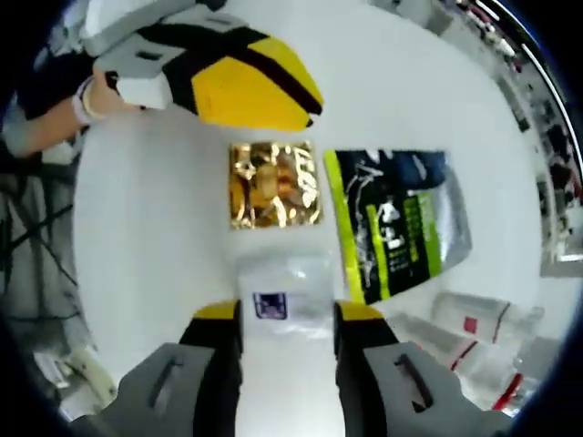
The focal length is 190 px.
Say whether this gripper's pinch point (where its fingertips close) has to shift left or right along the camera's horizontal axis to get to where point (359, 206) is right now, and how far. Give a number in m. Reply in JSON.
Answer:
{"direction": "right", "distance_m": 0.040}

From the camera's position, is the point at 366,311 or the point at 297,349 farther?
the point at 297,349

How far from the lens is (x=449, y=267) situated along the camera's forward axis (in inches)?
5.53

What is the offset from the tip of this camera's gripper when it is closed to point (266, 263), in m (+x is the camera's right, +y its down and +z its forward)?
(-0.027, -0.024, 0.001)

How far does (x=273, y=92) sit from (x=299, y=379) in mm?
195

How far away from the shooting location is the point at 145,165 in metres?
0.127

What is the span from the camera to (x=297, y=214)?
134 millimetres

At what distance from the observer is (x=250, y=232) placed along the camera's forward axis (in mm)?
130

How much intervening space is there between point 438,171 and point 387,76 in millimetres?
127

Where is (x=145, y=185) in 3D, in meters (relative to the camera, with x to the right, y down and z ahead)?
(-0.119, -0.027, 0.126)

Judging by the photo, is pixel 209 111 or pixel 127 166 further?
pixel 127 166

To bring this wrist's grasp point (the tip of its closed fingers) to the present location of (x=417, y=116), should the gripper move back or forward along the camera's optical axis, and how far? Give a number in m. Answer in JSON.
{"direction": "forward", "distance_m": 0.032}

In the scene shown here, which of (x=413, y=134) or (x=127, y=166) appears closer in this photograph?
(x=127, y=166)

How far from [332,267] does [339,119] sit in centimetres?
12.1

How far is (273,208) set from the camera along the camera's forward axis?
13.3cm

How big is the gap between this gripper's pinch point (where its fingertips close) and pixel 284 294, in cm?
1.5

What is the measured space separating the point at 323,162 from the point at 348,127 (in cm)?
4.3

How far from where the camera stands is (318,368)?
0.124 metres

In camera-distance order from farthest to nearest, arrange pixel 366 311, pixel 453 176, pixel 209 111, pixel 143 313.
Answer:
pixel 453 176
pixel 143 313
pixel 366 311
pixel 209 111

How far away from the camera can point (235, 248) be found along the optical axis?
0.128m

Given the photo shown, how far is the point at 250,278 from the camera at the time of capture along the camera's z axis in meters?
0.126

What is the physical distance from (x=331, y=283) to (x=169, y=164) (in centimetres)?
15.4

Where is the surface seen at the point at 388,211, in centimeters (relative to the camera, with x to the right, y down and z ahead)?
(7.7, -0.5, 13.8)

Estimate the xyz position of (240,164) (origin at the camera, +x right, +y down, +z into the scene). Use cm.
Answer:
(-3.6, -3.9, 13.5)

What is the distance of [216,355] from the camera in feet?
0.195

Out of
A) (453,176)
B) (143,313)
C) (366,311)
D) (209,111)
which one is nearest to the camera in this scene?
(209,111)

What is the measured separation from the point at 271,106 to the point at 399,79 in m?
0.217
